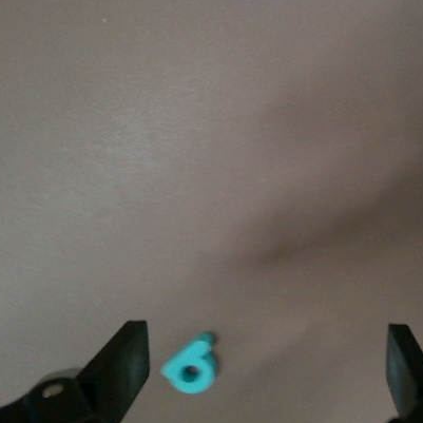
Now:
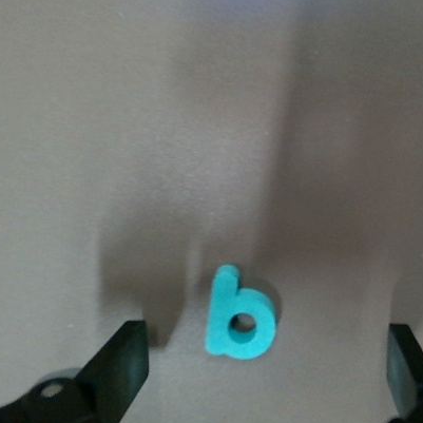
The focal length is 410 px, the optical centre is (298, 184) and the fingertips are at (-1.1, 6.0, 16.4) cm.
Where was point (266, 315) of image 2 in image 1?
[208, 369]
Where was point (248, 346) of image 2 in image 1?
[193, 385]
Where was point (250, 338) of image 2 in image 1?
[195, 379]
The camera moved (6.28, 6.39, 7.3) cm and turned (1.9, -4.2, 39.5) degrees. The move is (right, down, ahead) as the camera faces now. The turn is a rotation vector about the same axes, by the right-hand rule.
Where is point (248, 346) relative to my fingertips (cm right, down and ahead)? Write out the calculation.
In image 1: (193, 385)
Lens distortion: small
Corrected for the turn = (193, 385) rotated by (-1.9, 4.2, -39.5) degrees = (378, 412)
Disparity in x = 378 - 248 = 130 px
Pixels from centre = 378 - 298 = 80 px
Depth = (focal length * move right - pixels from centre * move ahead) / disparity = (410 * 6.28 - 80 * 7.3) / 130 = (2574.8 - 584) / 130 = 1990.8 / 130 = 15.3 cm
Right of the camera = (x - centre x) * depth / focal length = (248 - 298) * 15.3 / 410 = -1.9 cm
Down from the camera = (y - centre y) * depth / focal length = (346 - 184) * 15.3 / 410 = 6.0 cm
From the fingertips = (right, down, depth) - fingertips = (-1.9, 6.0, 15.3) - (-1.1, 6.0, 16.4) = (-0.8, 0.0, -1.1) cm
Would closing now pinch that exact spot? yes
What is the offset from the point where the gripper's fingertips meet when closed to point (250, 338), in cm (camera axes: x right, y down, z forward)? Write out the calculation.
In image 1: (195, 379)
Lens distortion: small
Corrected for the turn = (195, 379) rotated by (-1.9, 4.2, -39.5) degrees = (376, 406)
Disparity in x = 376 - 250 = 126 px
Pixels from centre = 376 - 298 = 78 px
Depth = (focal length * move right - pixels from centre * move ahead) / disparity = (410 * 6.28 - 78 * 7.3) / 126 = (2574.8 - 569.4) / 126 = 2005.4 / 126 = 15.9 cm
Right of the camera = (x - centre x) * depth / focal length = (250 - 298) * 15.9 / 410 = -1.9 cm
Down from the camera = (y - centre y) * depth / focal length = (338 - 184) * 15.9 / 410 = 6.0 cm
From the fingertips = (right, down, depth) - fingertips = (-1.9, 6.0, 15.9) - (-1.1, 6.0, 16.4) = (-0.8, 0.0, -0.5) cm
Would closing now pinch that exact spot? yes
